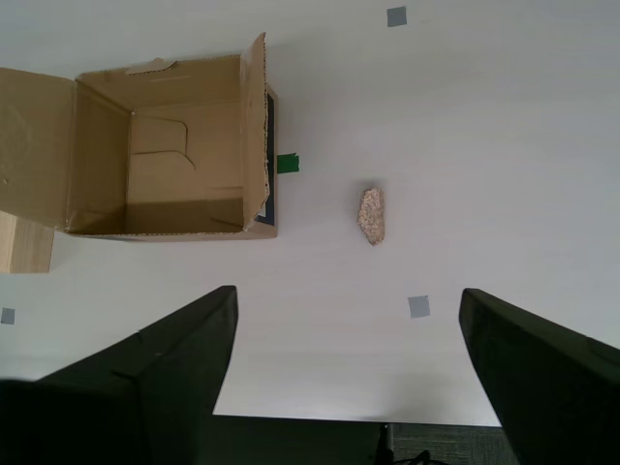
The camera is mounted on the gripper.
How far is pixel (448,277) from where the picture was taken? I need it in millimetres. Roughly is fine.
Around 459 mm
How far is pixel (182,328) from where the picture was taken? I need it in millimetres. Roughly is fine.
Around 75 mm
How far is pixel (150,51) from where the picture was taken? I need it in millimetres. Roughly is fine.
Around 570 mm
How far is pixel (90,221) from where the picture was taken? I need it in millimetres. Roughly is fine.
Around 484 mm
